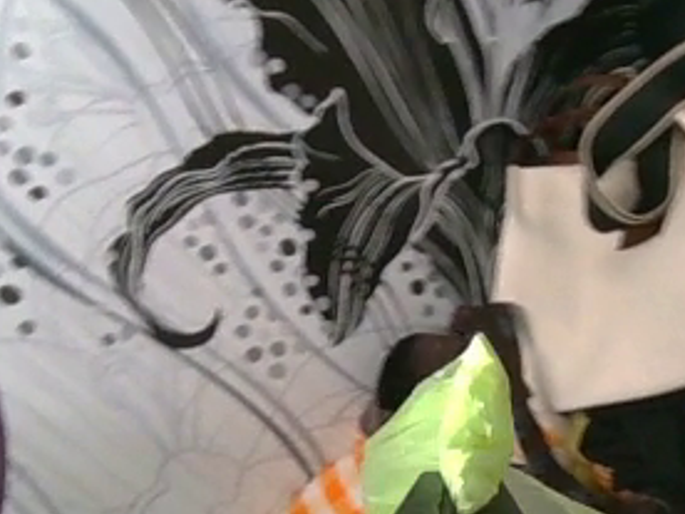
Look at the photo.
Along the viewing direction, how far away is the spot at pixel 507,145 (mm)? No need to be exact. Roughly 843 millimetres.
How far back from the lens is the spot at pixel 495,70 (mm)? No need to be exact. Roughly 809 millimetres.
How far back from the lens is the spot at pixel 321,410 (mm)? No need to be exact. Roughly 864 millimetres.
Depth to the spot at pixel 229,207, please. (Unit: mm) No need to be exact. Roughly 758 millimetres.
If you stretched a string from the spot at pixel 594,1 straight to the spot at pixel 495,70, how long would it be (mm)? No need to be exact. Roughly 109 millimetres.
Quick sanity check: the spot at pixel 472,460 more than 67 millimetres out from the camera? Yes.
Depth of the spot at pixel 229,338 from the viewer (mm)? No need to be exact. Roughly 799 millimetres.
